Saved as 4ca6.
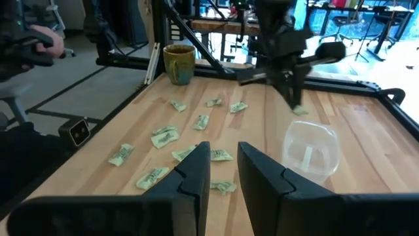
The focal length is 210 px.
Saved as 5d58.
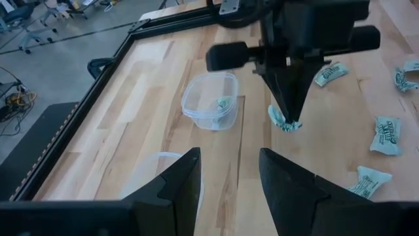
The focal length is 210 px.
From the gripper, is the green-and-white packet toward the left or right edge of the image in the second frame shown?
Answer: right
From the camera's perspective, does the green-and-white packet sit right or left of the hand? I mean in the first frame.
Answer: left
